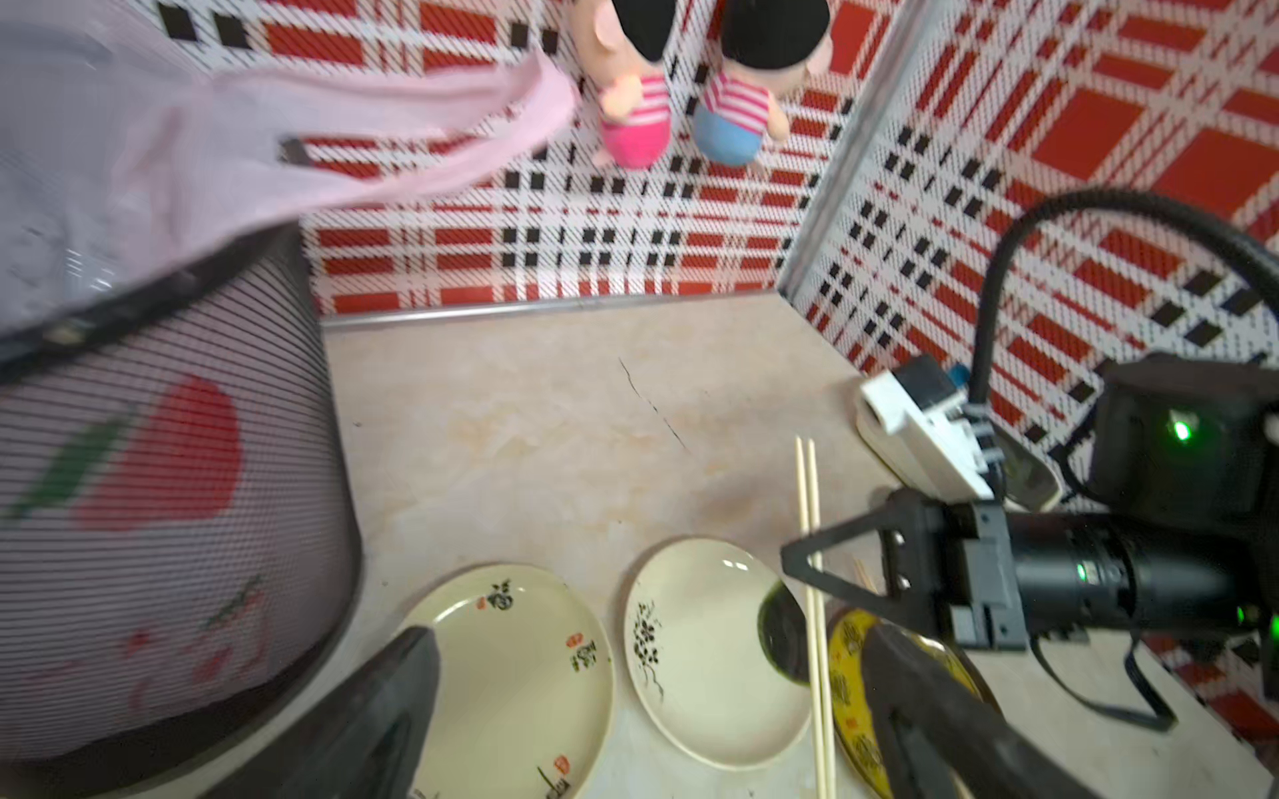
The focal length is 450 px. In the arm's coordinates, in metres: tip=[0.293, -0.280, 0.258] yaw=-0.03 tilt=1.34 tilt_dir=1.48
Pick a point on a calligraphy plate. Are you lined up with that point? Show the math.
Calligraphy plate: pixel (721, 700)
Going straight down, the gripper lands: below the image
Offset right in the image: about 0.114 m
Offset up in the image: about 0.069 m
Image right, in the arm's axes = (cos(yaw), sin(yaw)) = (cos(-0.03), sin(-0.03)) = (1.000, -0.030)
Image up, in the arm's axes = (-sin(yaw), cos(yaw)) = (0.030, 1.000)
Move = offset right * image right + offset up * image up = 0.114 * (1.000, -0.030) + 0.069 * (0.030, 1.000) = (0.116, 0.066) m
Target = tip + move = (0.293, -0.280) + (0.116, 0.066) = (0.409, -0.214) m
Distance to move = sqrt(0.116^2 + 0.066^2) = 0.133 m
Lined up (within 0.02 m)? 0.133 >= 0.02, so no
